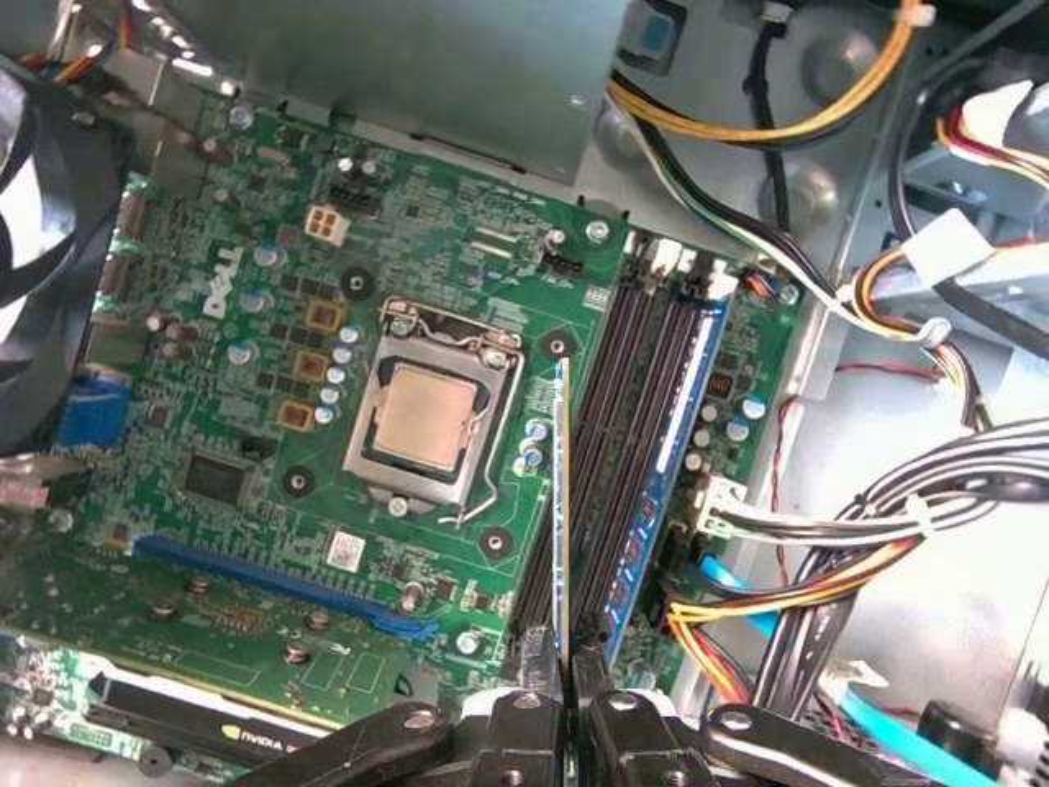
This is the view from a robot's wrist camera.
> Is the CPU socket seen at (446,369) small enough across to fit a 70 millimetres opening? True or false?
True.
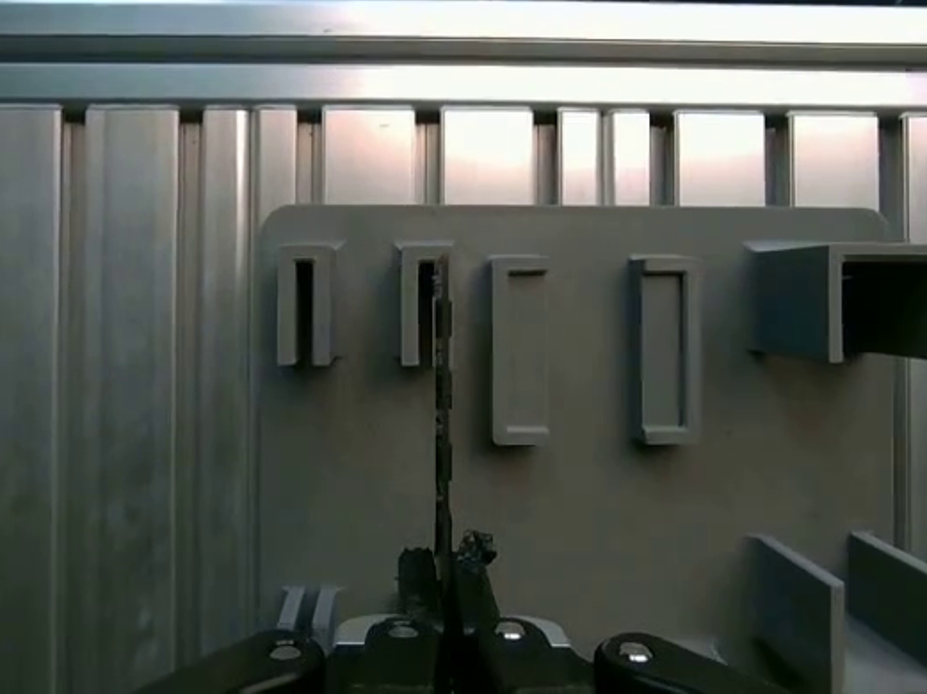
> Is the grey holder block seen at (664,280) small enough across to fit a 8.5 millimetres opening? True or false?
False.
